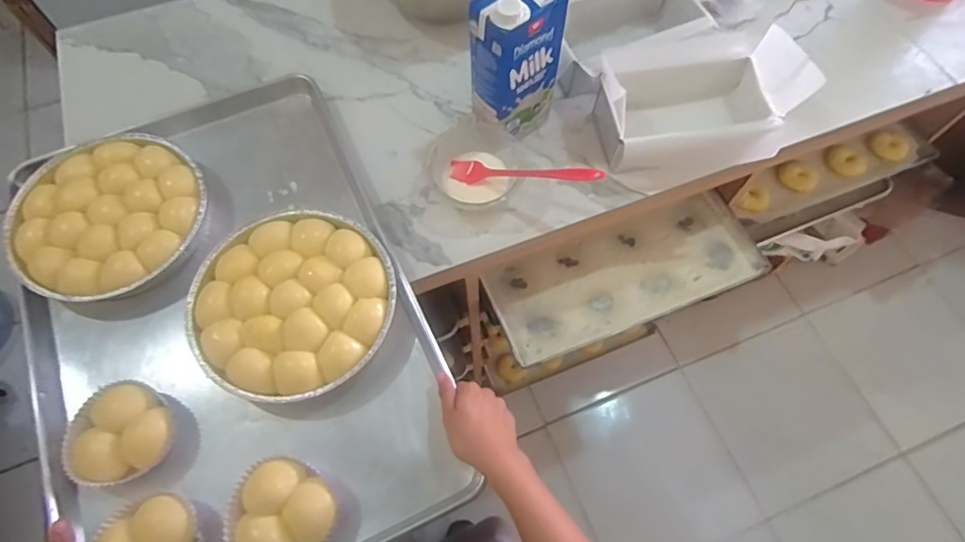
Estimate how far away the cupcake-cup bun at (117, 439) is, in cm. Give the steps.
Edges: (65, 433), (173, 432)
True size across the view ~ 11.0 cm
Size in the image = sqrt((173 - 65)**2 + (433 - 432)**2) = 108 px
Focal length ~ 520 px
Distance = focal length * true size / size in the image = 520 * 11.0 / 108 = 53.0 cm
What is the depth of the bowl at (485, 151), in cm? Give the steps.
Edges: (471, 117), (471, 208)
True size across the view ~ 11.6 cm
Size in the image = 208 - 117 = 91 px
Distance = focal length * true size / size in the image = 520 * 11.6 / 91 = 66.3 cm
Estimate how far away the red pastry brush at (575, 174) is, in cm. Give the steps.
Edges: (449, 171), (605, 172)
True size across the view ~ 19.0 cm
Size in the image = sqrt((605 - 449)**2 + (172 - 171)**2) = 156 px
Distance = focal length * true size / size in the image = 520 * 19.0 / 156 = 63.3 cm
